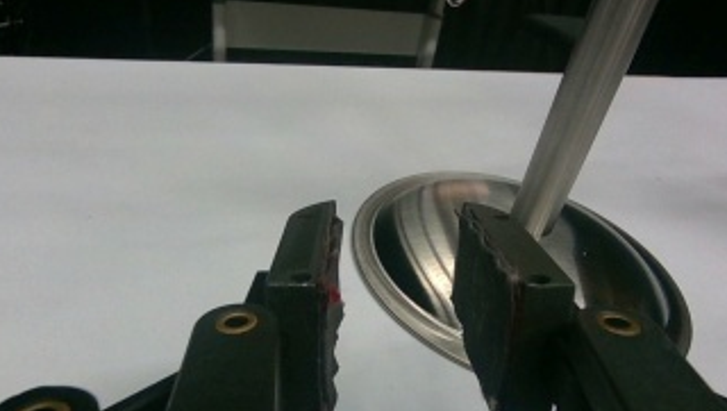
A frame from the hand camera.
Out of the surface at x=164, y=148 and the surface at x=314, y=12, closest to the camera is the surface at x=164, y=148.
Looking through the camera, the surface at x=582, y=114 is about 18.0 cm away.
Relative to the surface at x=528, y=371, the surface at x=3, y=248 is further back by 10.5 cm.
The surface at x=126, y=91 lies at roughly 31.5 cm from the camera.
Seen from the camera, the surface at x=146, y=26 lies at a depth of 150.3 cm.
